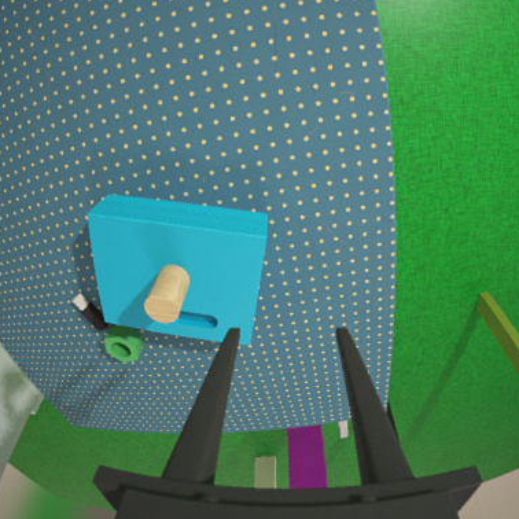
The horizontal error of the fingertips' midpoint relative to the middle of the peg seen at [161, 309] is 0.101 m.
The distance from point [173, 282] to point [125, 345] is 0.180 m.
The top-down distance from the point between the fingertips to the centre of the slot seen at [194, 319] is 0.122 m.
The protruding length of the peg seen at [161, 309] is 0.038 m.
